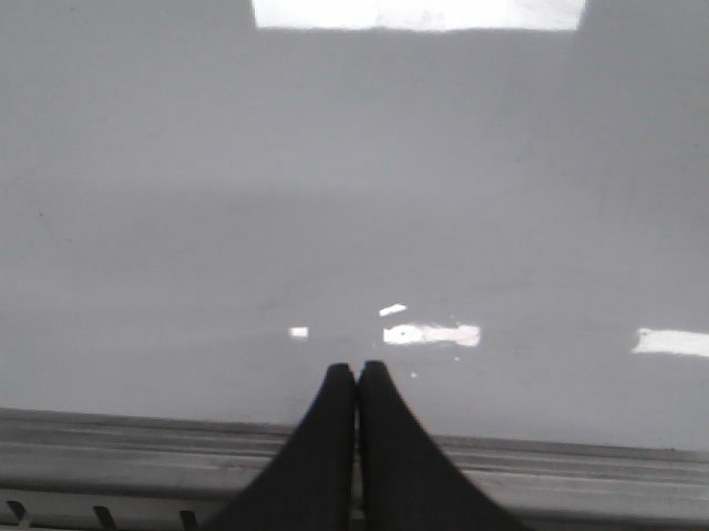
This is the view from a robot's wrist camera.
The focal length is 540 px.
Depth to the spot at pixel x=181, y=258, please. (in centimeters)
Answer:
Roughly 17.6cm
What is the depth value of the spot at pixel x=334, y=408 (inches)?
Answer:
Roughly 3.6in
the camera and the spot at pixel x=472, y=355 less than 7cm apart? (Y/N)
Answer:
N
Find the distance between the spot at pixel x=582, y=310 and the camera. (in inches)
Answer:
Roughly 6.9in
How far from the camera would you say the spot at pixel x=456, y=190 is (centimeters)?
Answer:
Roughly 17.4cm
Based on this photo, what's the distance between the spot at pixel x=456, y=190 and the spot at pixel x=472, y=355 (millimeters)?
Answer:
Roughly 54mm
